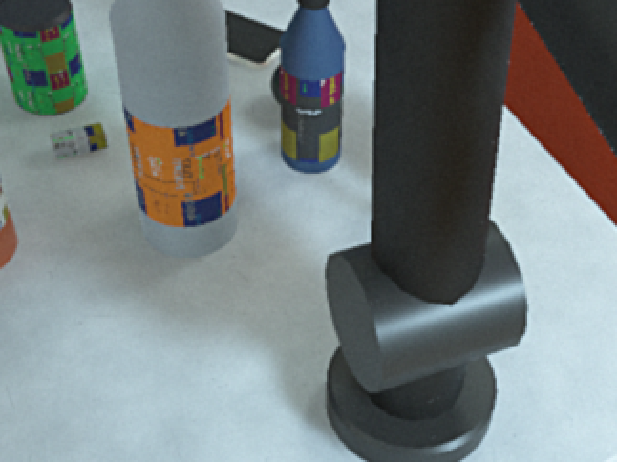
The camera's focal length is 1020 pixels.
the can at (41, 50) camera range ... 103 cm
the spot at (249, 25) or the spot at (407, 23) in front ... The spot at (407, 23)
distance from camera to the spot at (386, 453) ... 78 cm
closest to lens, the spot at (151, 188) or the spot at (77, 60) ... The spot at (151, 188)
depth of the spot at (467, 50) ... 56 cm
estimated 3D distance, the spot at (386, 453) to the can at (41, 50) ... 53 cm
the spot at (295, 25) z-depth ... 93 cm
